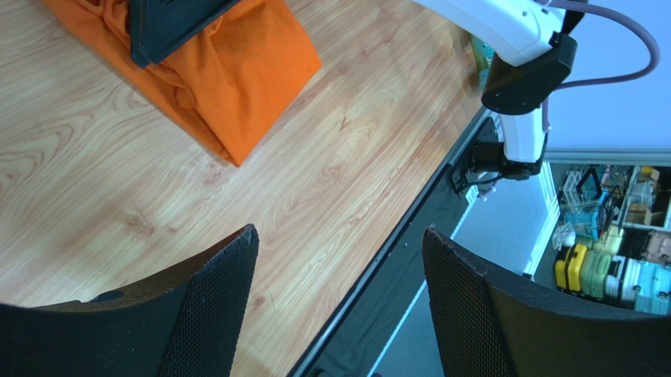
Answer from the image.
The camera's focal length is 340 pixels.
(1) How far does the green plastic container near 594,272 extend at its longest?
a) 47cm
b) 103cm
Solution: a
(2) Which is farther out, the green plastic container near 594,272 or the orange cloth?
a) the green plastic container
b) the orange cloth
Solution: a
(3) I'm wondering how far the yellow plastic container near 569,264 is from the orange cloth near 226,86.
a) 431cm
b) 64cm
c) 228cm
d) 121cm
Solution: a
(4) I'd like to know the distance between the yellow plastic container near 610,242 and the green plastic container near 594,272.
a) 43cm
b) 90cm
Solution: a
